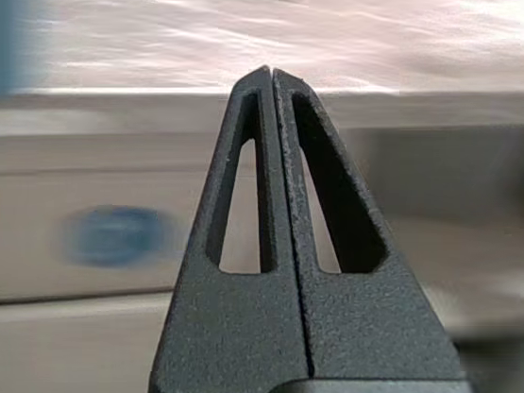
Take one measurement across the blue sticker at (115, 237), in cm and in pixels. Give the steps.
True size ≈ 9.1 cm
Opposite edges: (72, 237), (166, 237)
Size in pixels = 166 - 72 = 94 px
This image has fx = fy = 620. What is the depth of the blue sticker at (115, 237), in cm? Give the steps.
Depth = focal length × true size / size in pixels = 620 × 9.1 / 94 = 60.0 cm
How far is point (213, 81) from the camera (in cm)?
46.2
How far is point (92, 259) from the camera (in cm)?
60.8
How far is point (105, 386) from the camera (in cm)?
73.9
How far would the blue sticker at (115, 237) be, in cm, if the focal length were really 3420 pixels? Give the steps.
Depth = focal length × true size / size in pixels = 3420 × 9.1 / 94 = 331.1 cm
